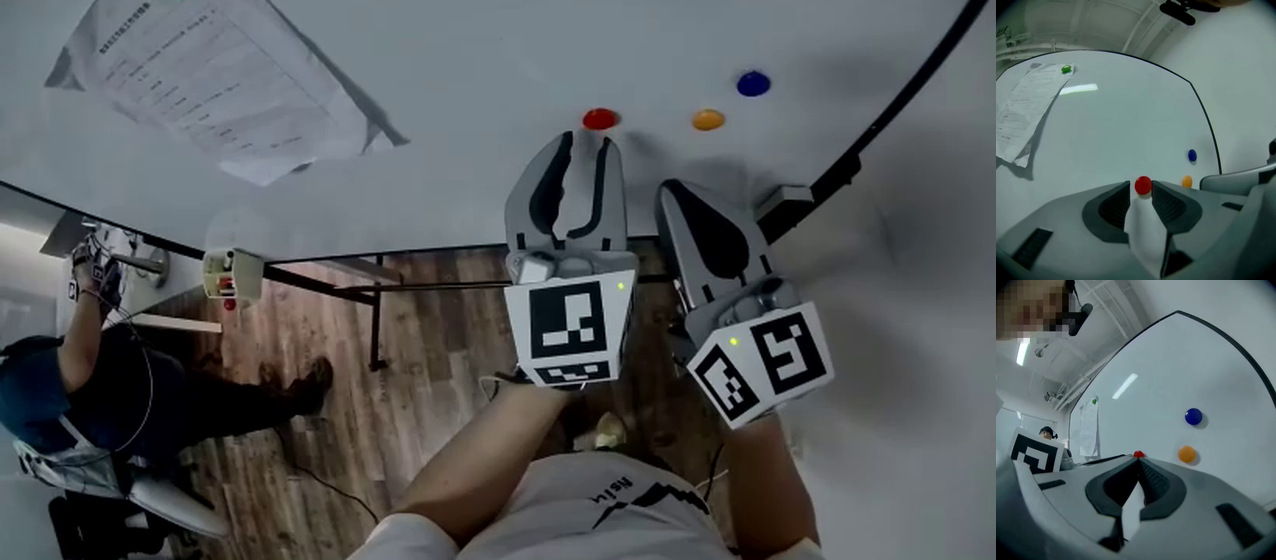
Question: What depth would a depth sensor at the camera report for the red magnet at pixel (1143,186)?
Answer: 11.7 cm.

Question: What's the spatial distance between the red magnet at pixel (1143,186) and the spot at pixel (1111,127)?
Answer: 11.1 cm.

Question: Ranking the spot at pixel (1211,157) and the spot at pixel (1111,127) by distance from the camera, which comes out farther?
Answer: The spot at pixel (1211,157).

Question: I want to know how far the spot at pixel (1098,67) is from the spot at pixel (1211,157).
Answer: 44.9 cm.

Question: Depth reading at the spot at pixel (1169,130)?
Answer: 18.1 cm.

